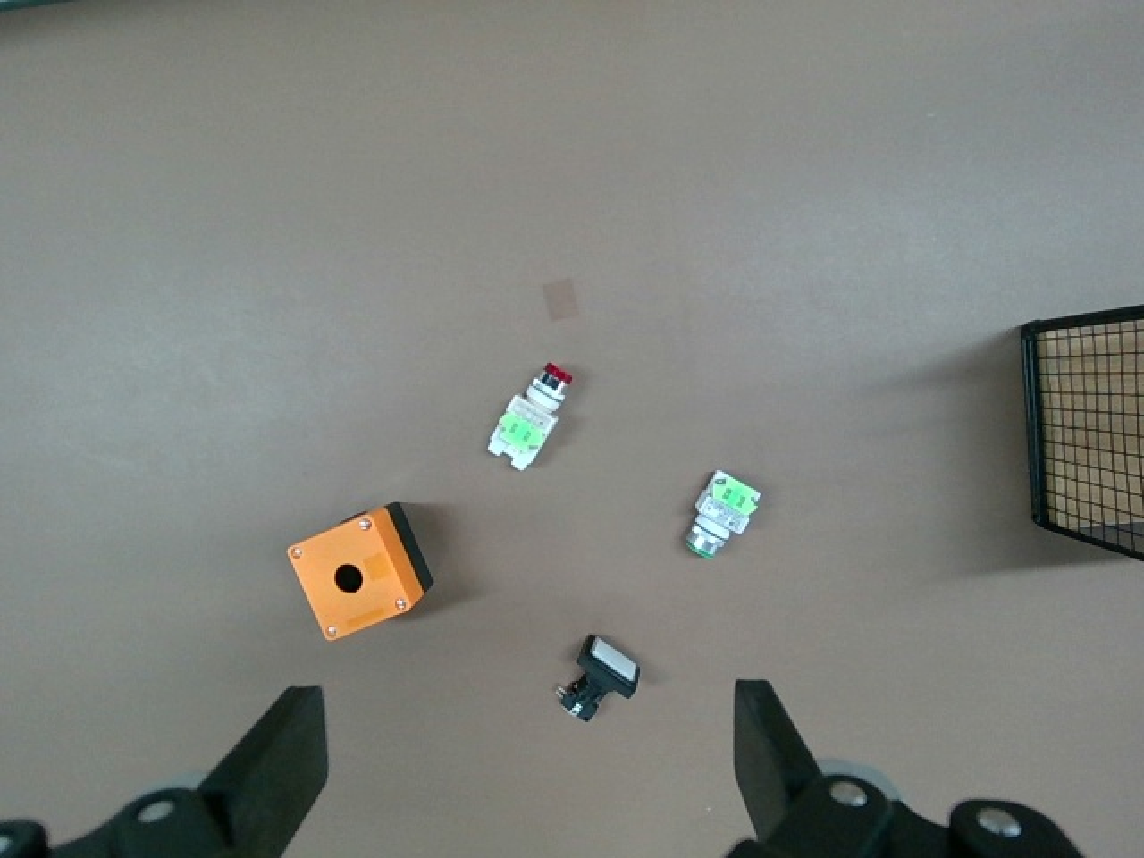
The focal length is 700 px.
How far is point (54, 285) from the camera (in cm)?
56.6
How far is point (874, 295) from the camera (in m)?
0.528
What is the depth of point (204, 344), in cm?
56.3
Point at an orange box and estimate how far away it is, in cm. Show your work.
Location: (363, 572)
Endpoints: (305, 595), (419, 547)
Size in pixels = sqrt((419 - 305)**2 + (595 - 547)**2) = 124 px
True size ~ 9.0 cm
Distance = focal length * true size / size in pixels = 700 * 9.0 / 124 = 50.8 cm
